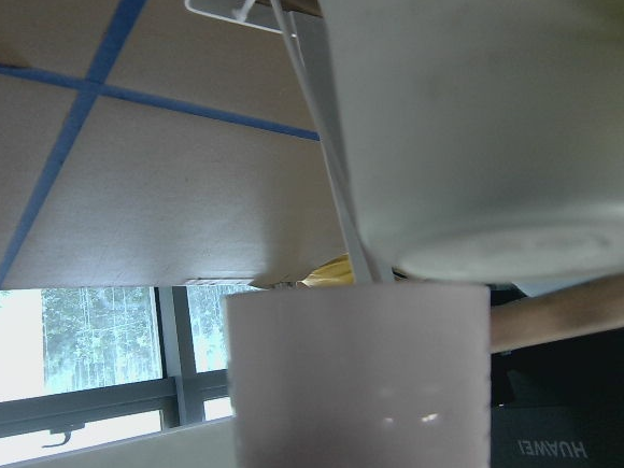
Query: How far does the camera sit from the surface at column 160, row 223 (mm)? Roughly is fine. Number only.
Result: 465
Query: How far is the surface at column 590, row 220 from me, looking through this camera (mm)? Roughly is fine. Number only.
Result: 63
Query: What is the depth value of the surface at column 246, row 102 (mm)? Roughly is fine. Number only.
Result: 309
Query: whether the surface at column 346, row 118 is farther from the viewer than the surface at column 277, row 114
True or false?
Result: false
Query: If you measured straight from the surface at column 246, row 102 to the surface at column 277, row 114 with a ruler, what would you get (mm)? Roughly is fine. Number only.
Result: 26
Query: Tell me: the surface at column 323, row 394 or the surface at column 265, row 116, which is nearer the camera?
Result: surface at column 323, row 394
